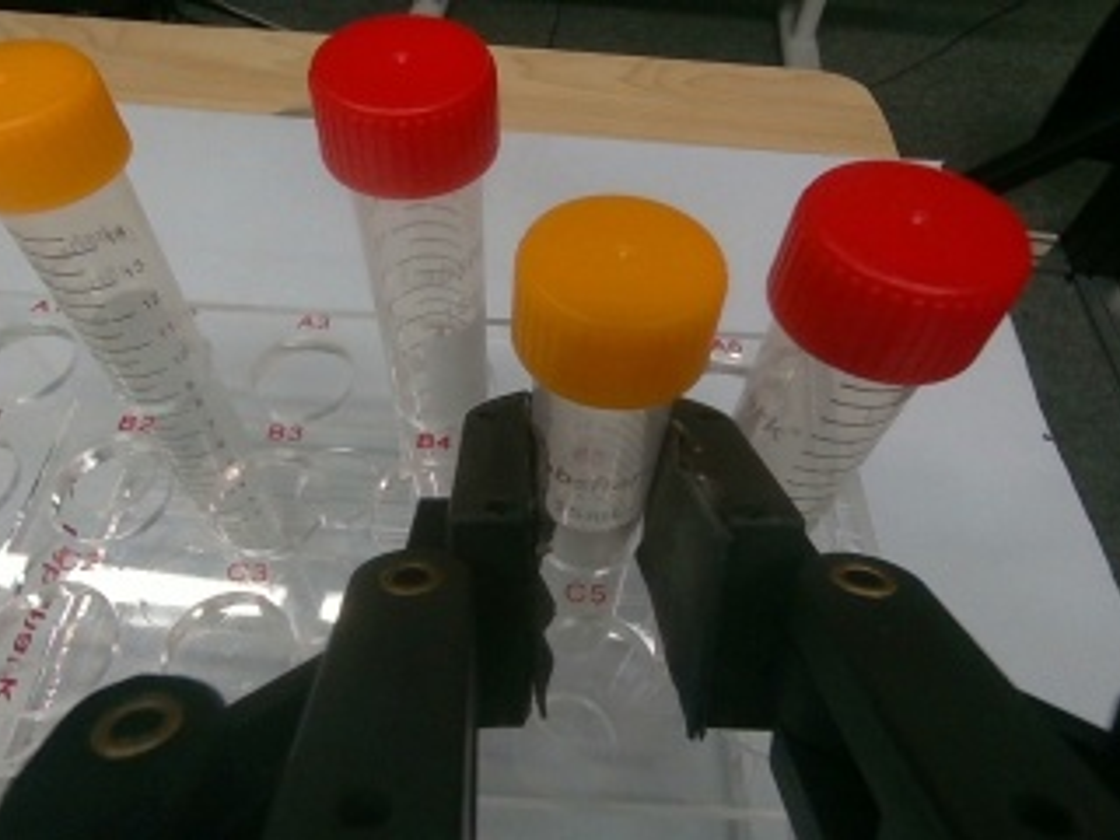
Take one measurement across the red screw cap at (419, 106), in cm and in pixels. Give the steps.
Real size ≈ 2.0 cm
Edge pixels: (313, 106), (495, 106)
Apparent size = 495 − 313 = 182 px
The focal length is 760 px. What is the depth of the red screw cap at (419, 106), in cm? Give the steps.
Distance from the camera = focal length × real size / apparent size = 760 × 2.0 / 182 = 8.4 cm
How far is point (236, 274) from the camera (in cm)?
24.0
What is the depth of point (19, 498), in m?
0.115
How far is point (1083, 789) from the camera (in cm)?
4.6
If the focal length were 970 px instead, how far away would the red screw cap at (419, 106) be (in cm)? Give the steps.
Distance from the camera = focal length × real size / apparent size = 970 × 2.0 / 182 = 10.7 cm
